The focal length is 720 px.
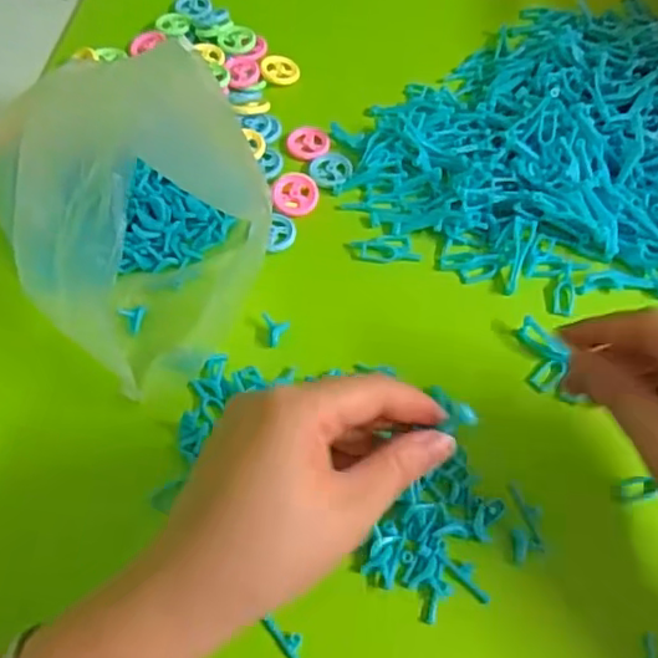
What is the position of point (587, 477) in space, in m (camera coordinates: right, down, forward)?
(0.133, 0.076, 0.374)

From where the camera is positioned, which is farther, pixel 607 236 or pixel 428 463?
pixel 607 236

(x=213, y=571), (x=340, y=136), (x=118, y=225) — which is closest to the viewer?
(x=213, y=571)

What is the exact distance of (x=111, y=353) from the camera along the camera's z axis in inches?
14.57

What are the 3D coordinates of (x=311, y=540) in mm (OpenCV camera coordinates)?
(-6, 78, 267)

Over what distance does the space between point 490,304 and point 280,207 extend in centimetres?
14.4

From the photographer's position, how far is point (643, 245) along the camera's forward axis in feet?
1.435

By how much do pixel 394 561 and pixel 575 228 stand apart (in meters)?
0.233

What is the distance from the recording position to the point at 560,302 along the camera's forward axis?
1.407 ft

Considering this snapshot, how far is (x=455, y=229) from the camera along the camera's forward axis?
448 mm

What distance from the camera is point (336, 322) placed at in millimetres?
424

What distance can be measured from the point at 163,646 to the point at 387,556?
0.129m

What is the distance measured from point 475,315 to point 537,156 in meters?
0.117

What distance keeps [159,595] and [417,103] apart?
0.372 metres

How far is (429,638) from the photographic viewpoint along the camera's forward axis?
1.108 feet

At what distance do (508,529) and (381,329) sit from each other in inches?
5.22

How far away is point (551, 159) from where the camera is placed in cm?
45.8

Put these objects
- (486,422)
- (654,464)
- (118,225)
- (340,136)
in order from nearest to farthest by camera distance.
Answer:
1. (654,464)
2. (118,225)
3. (486,422)
4. (340,136)

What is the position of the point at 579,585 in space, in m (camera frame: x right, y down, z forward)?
(0.120, 0.122, 0.348)

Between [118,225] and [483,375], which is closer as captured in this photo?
[118,225]

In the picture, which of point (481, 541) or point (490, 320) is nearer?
point (481, 541)

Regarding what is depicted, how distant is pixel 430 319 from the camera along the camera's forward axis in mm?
429

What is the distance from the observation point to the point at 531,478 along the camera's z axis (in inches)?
14.80
